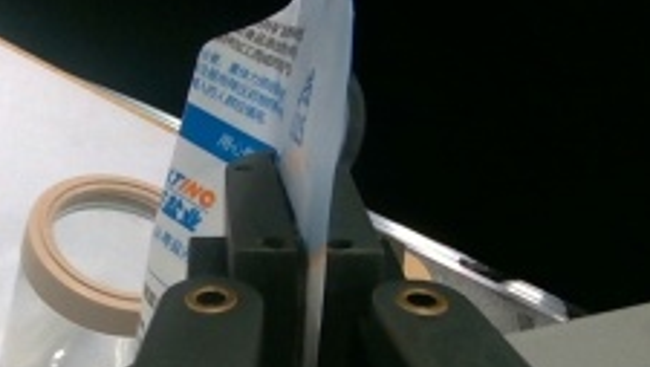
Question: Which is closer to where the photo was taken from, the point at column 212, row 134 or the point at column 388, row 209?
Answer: point at column 212, row 134

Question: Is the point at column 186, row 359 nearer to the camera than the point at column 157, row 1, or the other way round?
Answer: point at column 186, row 359

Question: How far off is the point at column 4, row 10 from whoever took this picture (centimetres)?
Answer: 139

